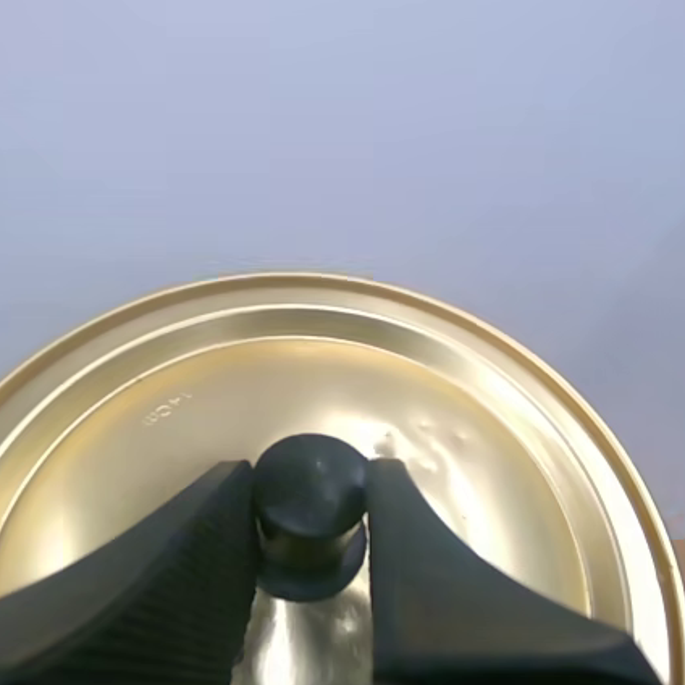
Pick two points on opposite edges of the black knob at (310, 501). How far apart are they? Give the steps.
Actual size ≈ 3.5 cm
Edge pixels: (310, 435), (310, 600)
Size in the image = 600 - 435 = 165 px
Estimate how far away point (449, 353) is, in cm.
19.4
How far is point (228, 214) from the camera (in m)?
0.284
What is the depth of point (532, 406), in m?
0.188
